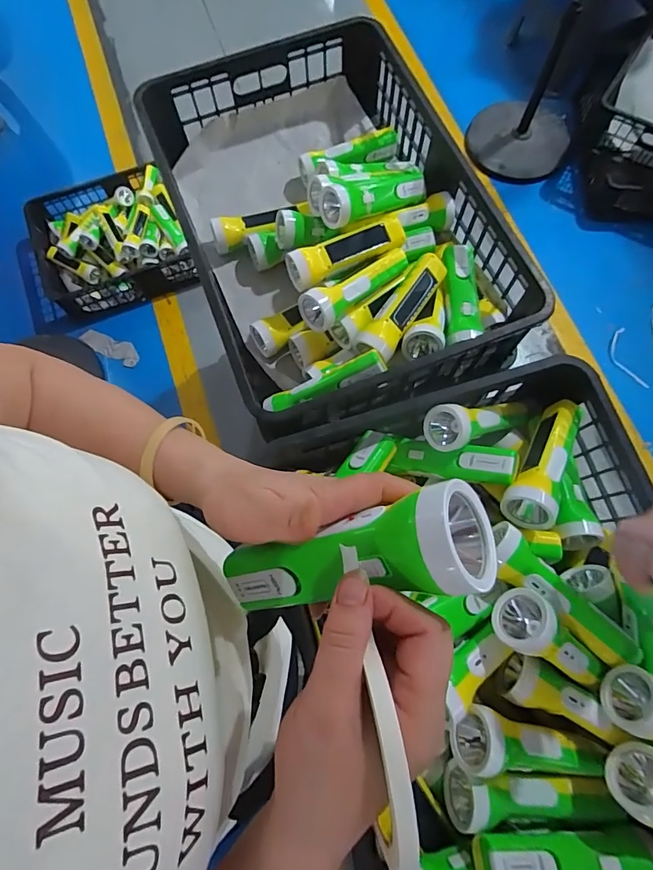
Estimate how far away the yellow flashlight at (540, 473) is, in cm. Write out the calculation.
Edges: (560, 401), (530, 529)
True size ≈ 15.1 cm
Size in the image = √((560 - 530)² + (529 - 401)²) = 131 px
Focal length ≈ 450 px
Depth = focal length × true size / size in the image = 450 × 15.1 / 131 = 51.9 cm
